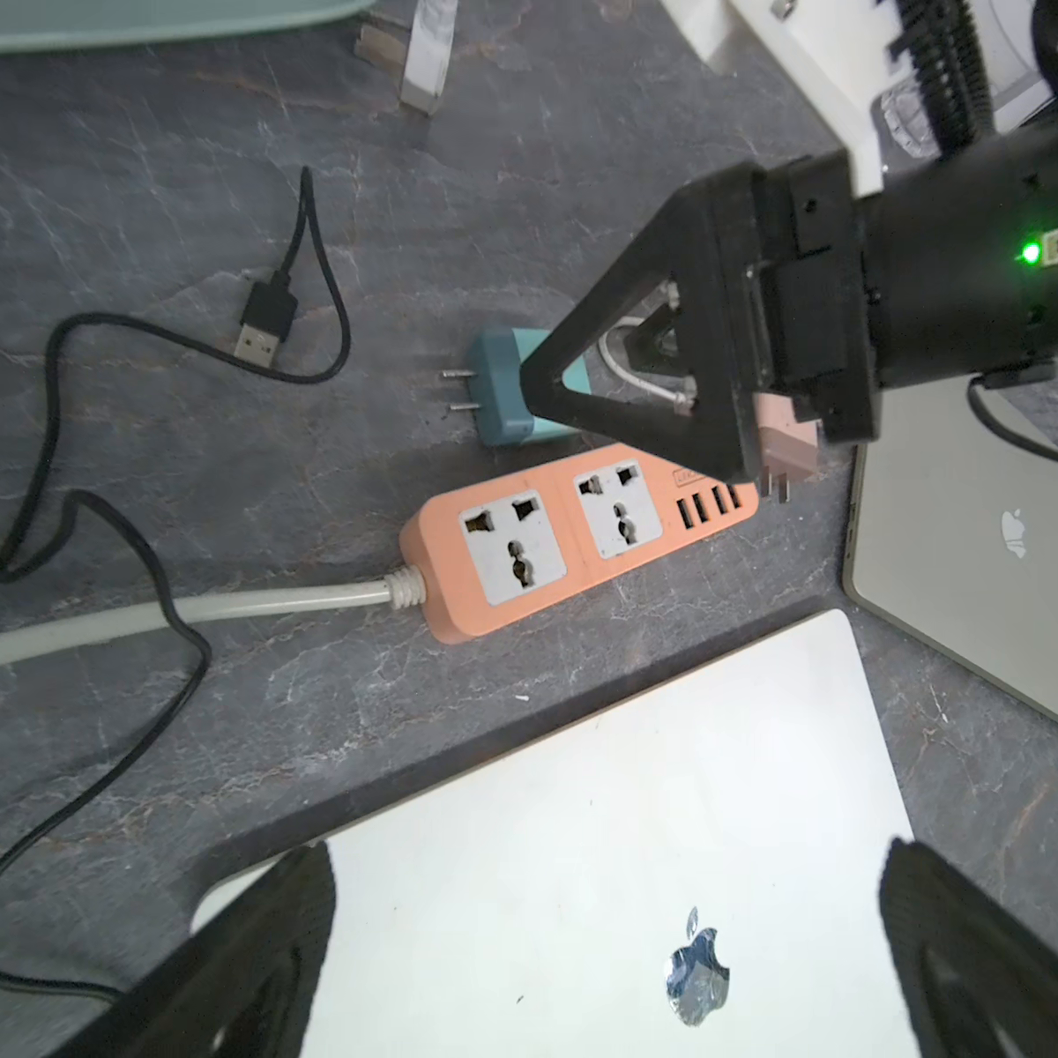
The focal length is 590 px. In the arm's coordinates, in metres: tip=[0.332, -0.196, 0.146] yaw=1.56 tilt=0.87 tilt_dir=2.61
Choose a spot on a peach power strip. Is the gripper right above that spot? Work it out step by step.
Peach power strip: pixel (536, 534)
Where the gripper would land: (406, 775)
Offset right in the image ≈ 0.034 m
Offset up in the image ≈ 0.080 m
Image right, in the arm's axes = (cos(yaw), sin(yaw)) = (cos(1.56), sin(1.56)) = (0.011, 1.000)
Image up, in the arm's axes = (-sin(yaw), cos(yaw)) = (-1.000, 0.011)
Move = offset right · image right + offset up · image up = 0.034 · (0.011, 1.000) + 0.080 · (-1.000, 0.011) = (-0.080, 0.035) m
Goal = tip + move = (0.332, -0.196) + (-0.080, 0.035) = (0.252, -0.161) m
Length of the move = √((-0.080)² + 0.035²) = 0.087 m
Lined up (within 0.02 m)? 0.087 ≥ 0.02, so no
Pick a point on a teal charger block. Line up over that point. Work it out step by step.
Teal charger block: pixel (507, 424)
Where the gripper would land: (406, 775)
Offset right in the image ≈ 0.024 m
Offset up in the image ≈ 0.122 m
Image right, in the arm's axes = (cos(yaw), sin(yaw)) = (cos(1.56), sin(1.56)) = (0.011, 1.000)
Image up, in the arm's axes = (-sin(yaw), cos(yaw)) = (-1.000, 0.011)
Move = offset right · image right + offset up · image up = 0.024 · (0.011, 1.000) + 0.122 · (-1.000, 0.011) = (-0.122, 0.025) m
Goal = tip + move = (0.332, -0.196) + (-0.122, 0.025) = (0.210, -0.171) m
Length of the move = √((-0.122)² + 0.025²) = 0.125 m
Lined up to begin with (within 0.02 m)? 0.125 ≥ 0.02, so no
